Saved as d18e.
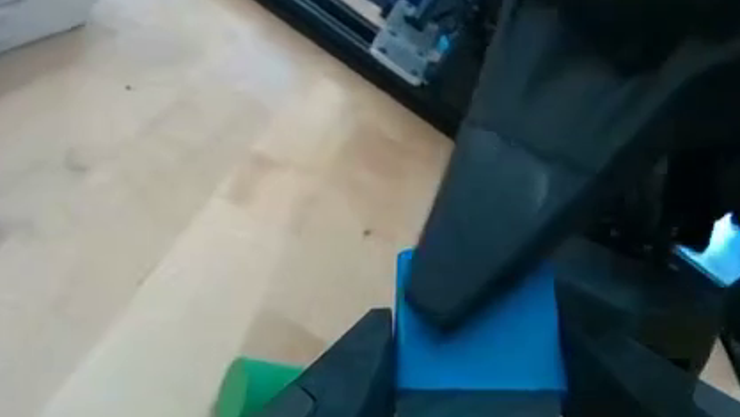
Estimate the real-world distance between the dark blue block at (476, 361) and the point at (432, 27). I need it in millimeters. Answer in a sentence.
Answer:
The dark blue block at (476, 361) and the point at (432, 27) are 520 millimetres apart.
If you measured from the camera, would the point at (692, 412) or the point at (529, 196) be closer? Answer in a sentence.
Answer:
Of the two, the point at (692, 412) and the point at (529, 196), the one nearest the camera is the point at (692, 412).
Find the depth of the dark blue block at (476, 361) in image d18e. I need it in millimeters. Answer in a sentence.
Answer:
The dark blue block at (476, 361) in image d18e appears at a camera distance of 91 millimetres.
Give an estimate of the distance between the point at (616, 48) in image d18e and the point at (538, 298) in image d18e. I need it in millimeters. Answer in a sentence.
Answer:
The distance from the point at (616, 48) in image d18e to the point at (538, 298) in image d18e is 52 millimetres.
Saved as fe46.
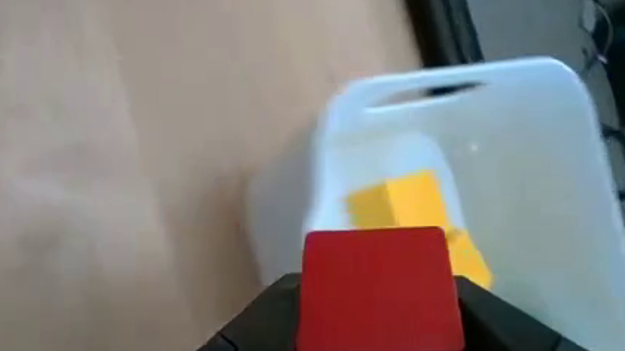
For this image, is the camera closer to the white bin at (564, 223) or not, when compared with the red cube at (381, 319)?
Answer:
No.
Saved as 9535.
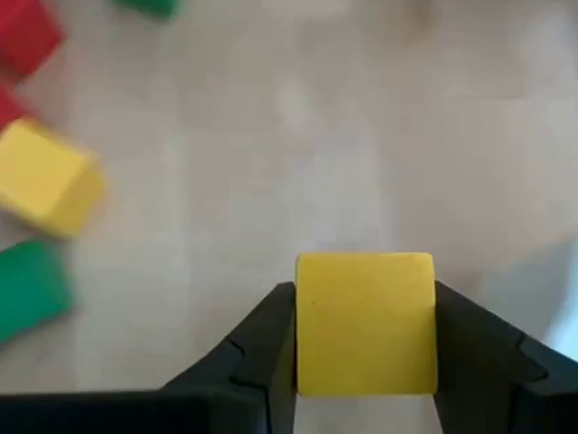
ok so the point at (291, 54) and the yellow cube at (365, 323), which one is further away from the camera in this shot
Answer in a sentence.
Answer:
Of the pair the point at (291, 54) and the yellow cube at (365, 323), the one farther out is the point at (291, 54).
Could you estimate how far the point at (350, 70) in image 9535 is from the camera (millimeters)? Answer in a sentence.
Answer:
Along the camera's viewing axis, the point at (350, 70) in image 9535 is 227 millimetres out.
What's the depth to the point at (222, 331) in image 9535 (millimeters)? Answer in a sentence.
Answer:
The z-distance from the camera to the point at (222, 331) in image 9535 is 186 millimetres.
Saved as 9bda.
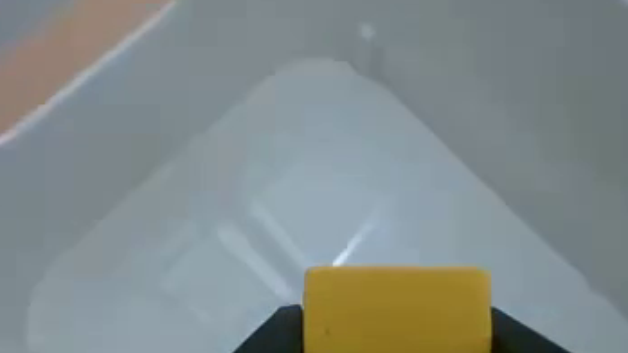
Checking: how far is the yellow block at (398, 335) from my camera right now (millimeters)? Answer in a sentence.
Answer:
The yellow block at (398, 335) has a depth from the camera of 89 millimetres.
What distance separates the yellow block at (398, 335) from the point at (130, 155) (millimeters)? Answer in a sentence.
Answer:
The vector from the yellow block at (398, 335) to the point at (130, 155) has a length of 109 millimetres.
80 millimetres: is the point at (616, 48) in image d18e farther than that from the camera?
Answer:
Yes.
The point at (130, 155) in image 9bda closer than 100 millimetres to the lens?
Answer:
No.
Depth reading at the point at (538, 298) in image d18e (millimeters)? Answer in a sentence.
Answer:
The scene depth at the point at (538, 298) in image d18e is 97 millimetres.
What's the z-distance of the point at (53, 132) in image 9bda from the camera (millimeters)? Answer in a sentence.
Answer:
The camera's distance to the point at (53, 132) in image 9bda comes out to 174 millimetres.
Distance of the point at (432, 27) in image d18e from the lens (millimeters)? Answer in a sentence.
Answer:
The point at (432, 27) in image d18e appears at a camera distance of 569 millimetres.
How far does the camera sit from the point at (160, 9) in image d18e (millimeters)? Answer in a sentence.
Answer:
The z-distance from the camera to the point at (160, 9) in image d18e is 388 millimetres.
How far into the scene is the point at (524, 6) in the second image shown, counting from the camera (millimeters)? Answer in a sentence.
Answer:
Measured from the camera, the point at (524, 6) in the second image shown is 1816 millimetres away.
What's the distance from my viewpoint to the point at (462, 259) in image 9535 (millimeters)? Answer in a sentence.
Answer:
Measured from the camera, the point at (462, 259) in image 9535 is 209 millimetres away.
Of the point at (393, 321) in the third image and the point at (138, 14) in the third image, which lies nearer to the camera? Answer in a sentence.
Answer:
In the comparison between the point at (393, 321) in the third image and the point at (138, 14) in the third image, the closer to the camera is the point at (393, 321) in the third image.
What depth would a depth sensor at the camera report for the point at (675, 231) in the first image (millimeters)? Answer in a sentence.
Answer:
The point at (675, 231) in the first image lies at roughly 152 millimetres from the camera.
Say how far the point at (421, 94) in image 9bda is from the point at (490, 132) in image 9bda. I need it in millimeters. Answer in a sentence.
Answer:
The point at (490, 132) in image 9bda lies at a distance from the point at (421, 94) in image 9bda of about 22 millimetres.
